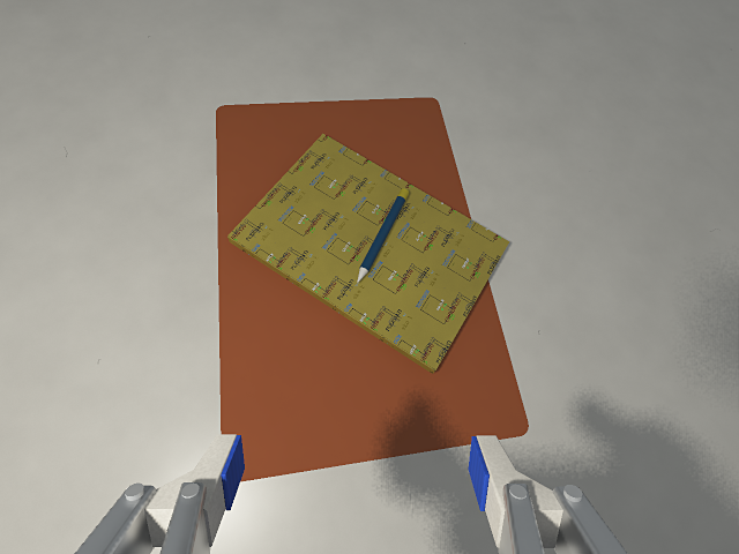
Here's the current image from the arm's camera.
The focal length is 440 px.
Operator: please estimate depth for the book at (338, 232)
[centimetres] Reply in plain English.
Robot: Relative to the camera, the book at (338, 232) sits at a depth of 41.6 centimeters.
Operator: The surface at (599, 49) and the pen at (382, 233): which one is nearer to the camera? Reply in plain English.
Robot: Comparing the surface at (599, 49) and the pen at (382, 233), the smaller distance from the camera belongs to the pen at (382, 233).
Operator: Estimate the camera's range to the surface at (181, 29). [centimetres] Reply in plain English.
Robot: Measured from the camera, the surface at (181, 29) is 52.2 centimeters away.
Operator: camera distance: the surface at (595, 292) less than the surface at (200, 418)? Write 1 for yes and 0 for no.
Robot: 0
